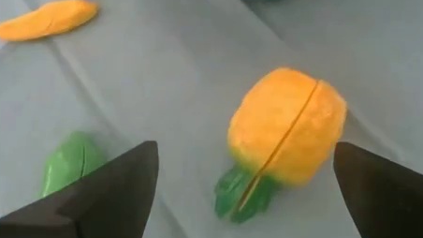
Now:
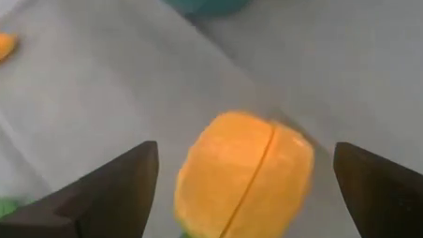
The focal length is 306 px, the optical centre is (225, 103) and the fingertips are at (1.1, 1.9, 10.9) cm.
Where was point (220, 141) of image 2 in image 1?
[272, 88]
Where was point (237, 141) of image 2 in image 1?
[286, 88]
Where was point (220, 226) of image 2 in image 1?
[268, 150]
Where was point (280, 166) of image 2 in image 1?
[320, 110]
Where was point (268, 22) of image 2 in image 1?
[311, 11]
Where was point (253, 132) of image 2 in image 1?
[300, 83]
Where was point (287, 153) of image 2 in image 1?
[326, 101]
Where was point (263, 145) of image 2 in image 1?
[307, 93]
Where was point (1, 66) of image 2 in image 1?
[83, 28]
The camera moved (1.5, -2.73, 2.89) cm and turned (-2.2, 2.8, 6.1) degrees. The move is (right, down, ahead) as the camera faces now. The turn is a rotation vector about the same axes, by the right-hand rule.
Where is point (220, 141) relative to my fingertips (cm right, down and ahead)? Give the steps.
Match in image 1: (272, 88)
Lens distortion: small
Corrected for the turn = (272, 88) rotated by (2.2, -2.8, -6.1) degrees = (254, 72)
Shift in y = 72 - 141 = -69 px
Pixels from centre = 72 - 103 = -31 px
Depth = (focal length * move down - pixels from centre * move ahead) / shift = (306 * (-2.73) - (-31) * 2.89) / (-69) = (-835.38 - (-89.59)) / (-69) = -745.79 / (-69) = 10.8 cm
Right of the camera = (x - centre x) * depth / focal length = (220 - 225) * 10.8 / 306 = -0.2 cm
Down from the camera = (y - centre y) * depth / focal length = (141 - 103) * 10.8 / 306 = 1.3 cm
From the fingertips = (right, down, depth) - fingertips = (-0.2, 1.3, 10.8) - (1.1, 1.9, 10.9) = (-1.3, -0.6, -0.1) cm
Between the fingers? yes
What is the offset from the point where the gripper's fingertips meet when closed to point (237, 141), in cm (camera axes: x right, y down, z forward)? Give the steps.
Match in image 1: (286, 88)
Lens distortion: small
Corrected for the turn = (286, 88) rotated by (2.2, -2.8, -6.1) degrees = (268, 71)
Shift in y = 71 - 141 = -70 px
Pixels from centre = 71 - 103 = -32 px
Depth = (focal length * move down - pixels from centre * move ahead) / shift = (306 * (-2.73) - (-32) * 2.89) / (-70) = (-835.38 - (-92.48)) / (-70) = -742.9 / (-70) = 10.6 cm
Right of the camera = (x - centre x) * depth / focal length = (237 - 225) * 10.6 / 306 = 0.4 cm
Down from the camera = (y - centre y) * depth / focal length = (141 - 103) * 10.6 / 306 = 1.3 cm
From the fingertips = (right, down, depth) - fingertips = (0.4, 1.3, 10.6) - (1.1, 1.9, 10.9) = (-0.7, -0.6, -0.3) cm
Between the fingers? yes
